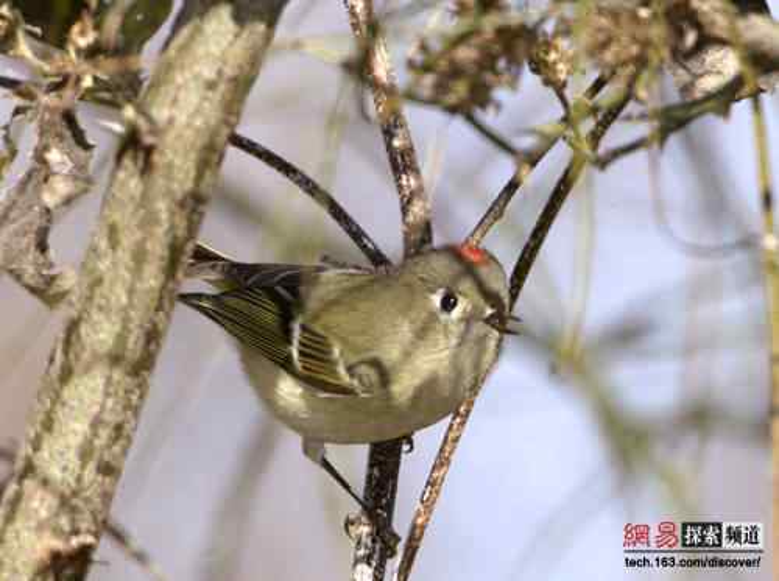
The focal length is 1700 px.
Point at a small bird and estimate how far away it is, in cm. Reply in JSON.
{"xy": [360, 338], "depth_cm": 44.6}
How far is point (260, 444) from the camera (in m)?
0.328
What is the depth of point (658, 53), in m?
0.280
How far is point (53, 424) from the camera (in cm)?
28.6
